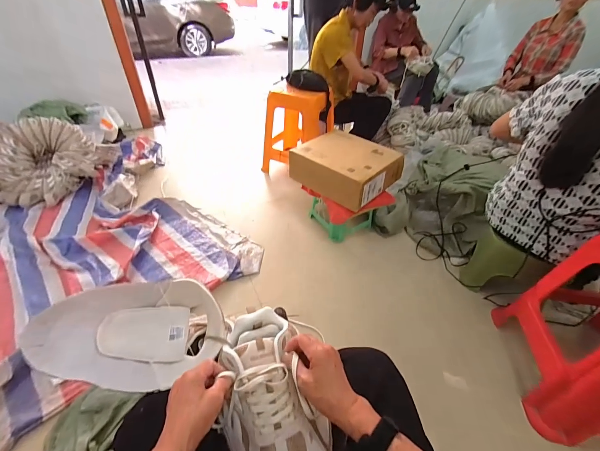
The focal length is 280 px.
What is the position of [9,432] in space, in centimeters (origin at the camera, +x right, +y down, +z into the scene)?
(-75.8, 53.9, 73.6)

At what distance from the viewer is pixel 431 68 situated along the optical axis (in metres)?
2.380

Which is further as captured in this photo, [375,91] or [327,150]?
[375,91]

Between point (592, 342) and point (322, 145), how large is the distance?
122.8 centimetres

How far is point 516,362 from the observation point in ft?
2.951

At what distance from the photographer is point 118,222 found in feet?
4.300

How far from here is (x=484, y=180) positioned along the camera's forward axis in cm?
143.3

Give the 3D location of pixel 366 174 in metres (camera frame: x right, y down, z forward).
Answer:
(0.260, -0.200, 1.108)

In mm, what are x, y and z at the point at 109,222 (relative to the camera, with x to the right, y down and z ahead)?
(-892, -13, 1313)

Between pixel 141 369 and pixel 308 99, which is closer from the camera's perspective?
pixel 141 369

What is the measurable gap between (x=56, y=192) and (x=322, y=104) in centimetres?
152.6

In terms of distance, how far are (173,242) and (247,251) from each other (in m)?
0.353

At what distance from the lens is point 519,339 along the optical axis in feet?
3.031

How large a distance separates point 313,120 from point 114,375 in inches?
57.97

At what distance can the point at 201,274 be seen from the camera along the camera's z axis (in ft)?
3.782

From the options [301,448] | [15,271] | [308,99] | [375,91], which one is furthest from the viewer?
[375,91]

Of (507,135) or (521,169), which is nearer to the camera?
(521,169)

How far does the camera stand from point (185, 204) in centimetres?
149.2

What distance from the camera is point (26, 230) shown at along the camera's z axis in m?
1.319

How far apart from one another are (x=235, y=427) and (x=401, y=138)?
1720 mm

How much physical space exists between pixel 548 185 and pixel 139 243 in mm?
1505

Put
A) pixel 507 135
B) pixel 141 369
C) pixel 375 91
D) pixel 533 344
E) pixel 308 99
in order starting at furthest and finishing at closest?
pixel 375 91 → pixel 308 99 → pixel 507 135 → pixel 533 344 → pixel 141 369

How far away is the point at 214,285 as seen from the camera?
1106 millimetres
